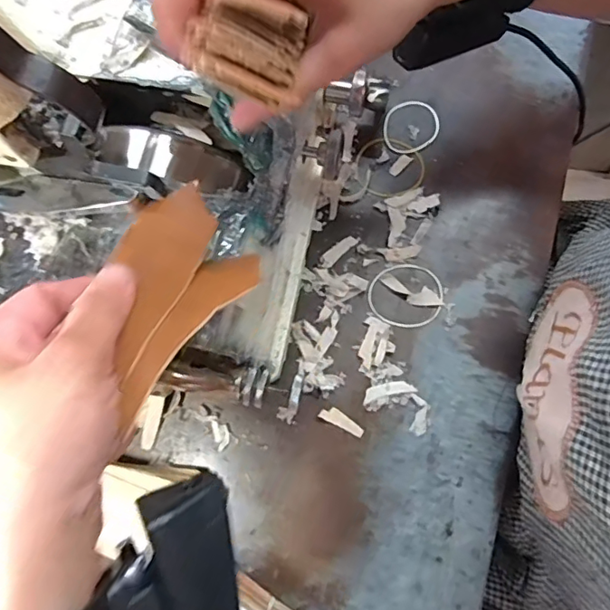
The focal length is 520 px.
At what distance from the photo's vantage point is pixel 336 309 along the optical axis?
1.275 feet

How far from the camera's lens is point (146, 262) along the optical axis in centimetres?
24.8

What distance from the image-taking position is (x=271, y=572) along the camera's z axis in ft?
1.183

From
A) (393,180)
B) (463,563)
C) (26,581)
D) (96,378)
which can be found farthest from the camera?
(393,180)

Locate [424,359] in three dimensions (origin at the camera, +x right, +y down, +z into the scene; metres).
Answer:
(0.089, 0.038, 0.378)

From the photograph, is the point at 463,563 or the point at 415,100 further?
the point at 415,100

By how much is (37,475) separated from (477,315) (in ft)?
0.971

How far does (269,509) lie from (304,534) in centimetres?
2.8

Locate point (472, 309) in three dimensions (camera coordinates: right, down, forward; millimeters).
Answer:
(128, 3, 380)

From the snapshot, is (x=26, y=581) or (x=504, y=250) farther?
(x=504, y=250)

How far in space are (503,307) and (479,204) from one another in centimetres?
8.4

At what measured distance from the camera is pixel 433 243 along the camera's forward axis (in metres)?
0.390

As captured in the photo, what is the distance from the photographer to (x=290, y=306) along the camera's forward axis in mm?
376

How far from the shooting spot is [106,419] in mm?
195

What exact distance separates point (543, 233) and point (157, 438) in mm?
318

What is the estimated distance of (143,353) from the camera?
0.728 ft

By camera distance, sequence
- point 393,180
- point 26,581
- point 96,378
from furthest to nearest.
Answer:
point 393,180 > point 96,378 > point 26,581

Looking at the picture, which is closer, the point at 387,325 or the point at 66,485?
the point at 66,485

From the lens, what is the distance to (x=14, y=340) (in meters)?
0.211

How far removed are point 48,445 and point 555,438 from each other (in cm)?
21.5

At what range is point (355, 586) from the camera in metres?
0.358

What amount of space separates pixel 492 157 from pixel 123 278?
305 millimetres

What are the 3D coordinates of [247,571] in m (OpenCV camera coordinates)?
(-0.032, 0.166, 0.361)
